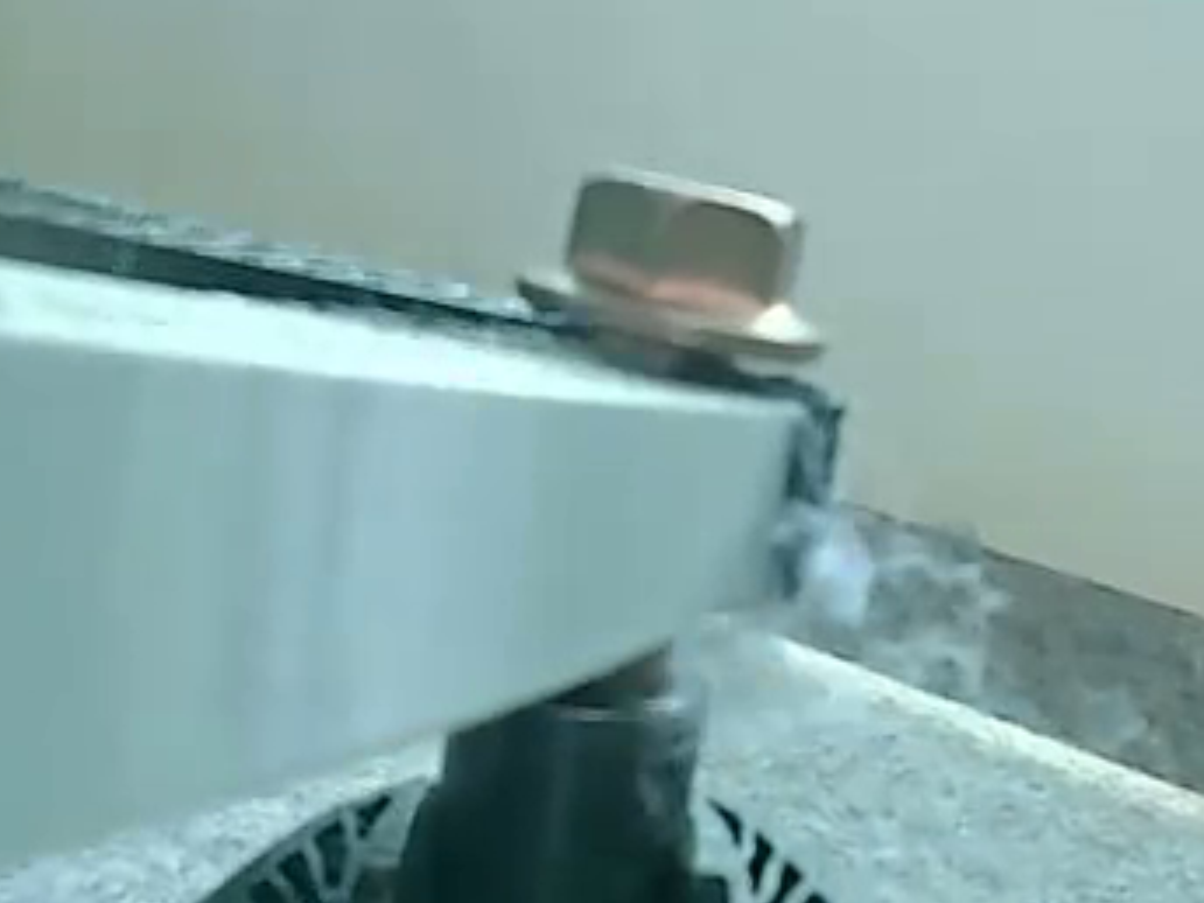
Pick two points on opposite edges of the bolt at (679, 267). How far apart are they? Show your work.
Actual span ≈ 1.1 cm
Edge pixels: (664, 345), (696, 184)
Span in pixels = √((696 - 664)² + (345 - 184)²) = 164 px
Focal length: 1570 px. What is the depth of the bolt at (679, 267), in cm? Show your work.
Depth = focal length · actual span / span in pixels = 1570 · 1.1 / 164 = 10.5 cm
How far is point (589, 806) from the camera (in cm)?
10.8
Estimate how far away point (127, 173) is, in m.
0.680
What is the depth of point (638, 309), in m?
0.103
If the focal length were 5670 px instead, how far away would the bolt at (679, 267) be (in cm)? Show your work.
Depth = focal length · actual span / span in pixels = 5670 · 1.1 / 164 = 38.0 cm
